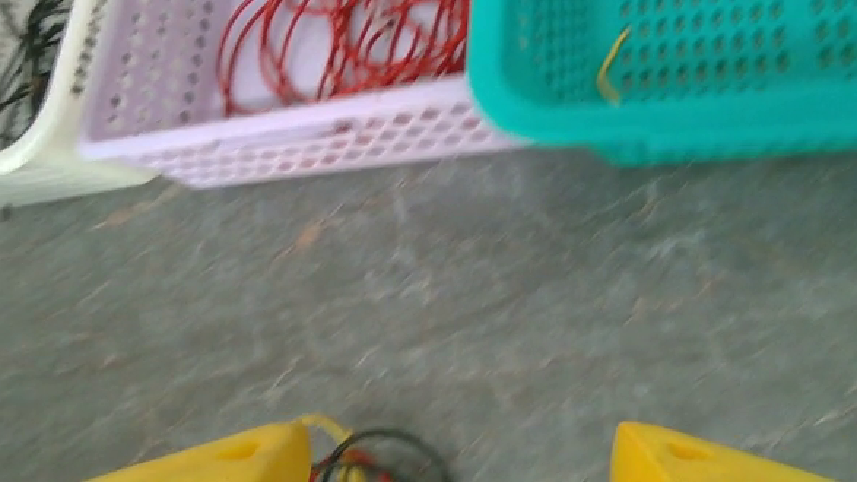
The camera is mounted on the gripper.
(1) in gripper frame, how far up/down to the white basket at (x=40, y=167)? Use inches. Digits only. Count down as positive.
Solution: 1.2
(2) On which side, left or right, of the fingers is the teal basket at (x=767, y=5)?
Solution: right
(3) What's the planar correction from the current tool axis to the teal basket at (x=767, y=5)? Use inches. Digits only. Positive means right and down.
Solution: (6.0, -2.0)
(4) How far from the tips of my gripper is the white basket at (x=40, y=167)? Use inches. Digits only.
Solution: 12.8
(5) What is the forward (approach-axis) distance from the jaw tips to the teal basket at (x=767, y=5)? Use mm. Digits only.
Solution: 237
